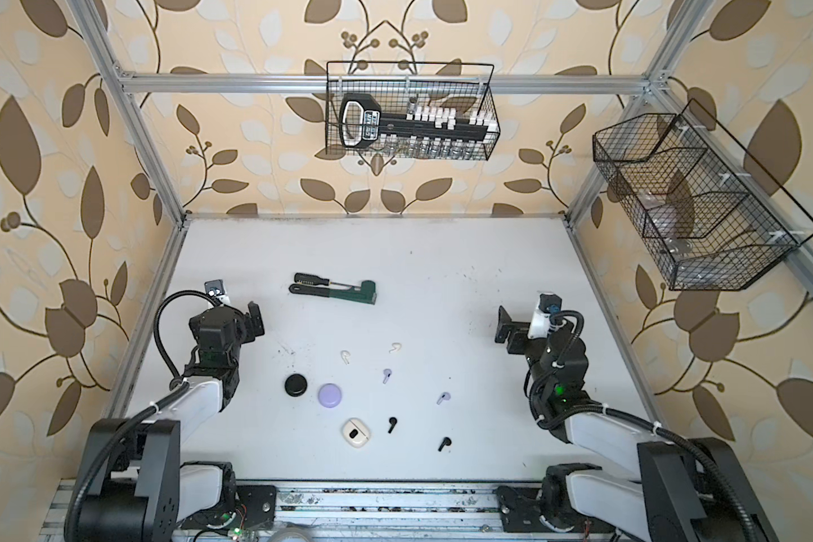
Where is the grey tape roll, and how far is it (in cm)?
(297, 533), 69.0 cm
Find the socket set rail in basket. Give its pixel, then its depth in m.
(422, 129), 0.846 m
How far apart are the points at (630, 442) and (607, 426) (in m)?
0.052
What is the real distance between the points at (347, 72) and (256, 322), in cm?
58.4
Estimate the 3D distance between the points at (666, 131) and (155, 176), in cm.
121.7
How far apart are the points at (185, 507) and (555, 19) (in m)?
1.072
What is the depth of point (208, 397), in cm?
60.8
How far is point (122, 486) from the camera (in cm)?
44.5
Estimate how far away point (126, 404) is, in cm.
90.2
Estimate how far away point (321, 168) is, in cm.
112.5
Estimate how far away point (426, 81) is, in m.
0.912
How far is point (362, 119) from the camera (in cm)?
84.5
